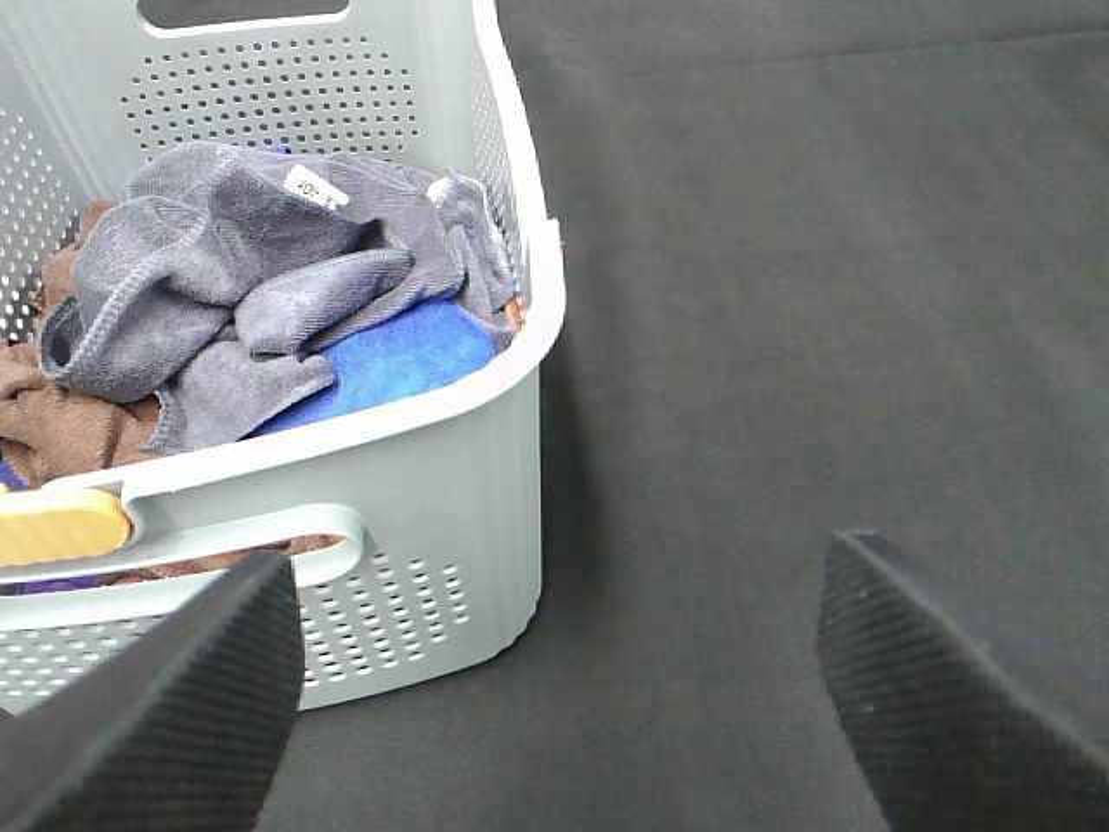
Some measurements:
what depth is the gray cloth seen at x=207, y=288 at ~39.2 centimeters
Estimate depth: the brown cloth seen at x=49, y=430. ~36.9 centimeters
